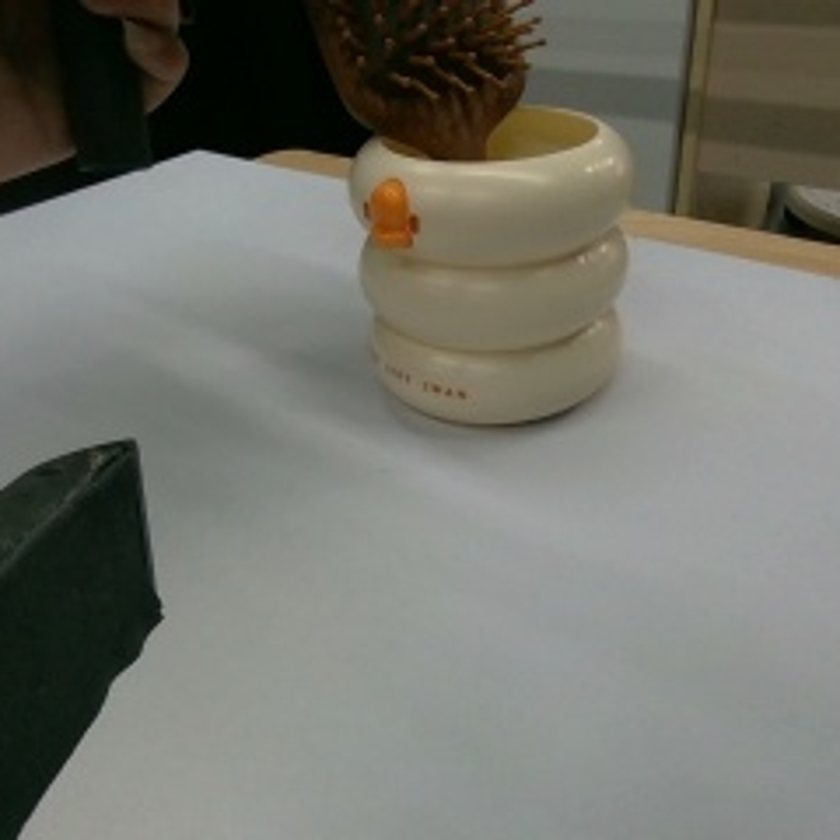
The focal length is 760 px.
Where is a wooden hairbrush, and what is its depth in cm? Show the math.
Position in the image: (428, 64)
Edges: (330, 80), (526, 80)
Size in the image = 526 − 330 = 196 px
True size ≈ 7.1 cm
Depth = focal length × true size / size in the image = 760 × 7.1 / 196 = 27.5 cm
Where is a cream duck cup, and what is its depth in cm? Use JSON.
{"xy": [495, 264], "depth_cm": 25.2}
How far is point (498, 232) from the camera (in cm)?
24.4
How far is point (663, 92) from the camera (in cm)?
138.0
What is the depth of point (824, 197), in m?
1.825
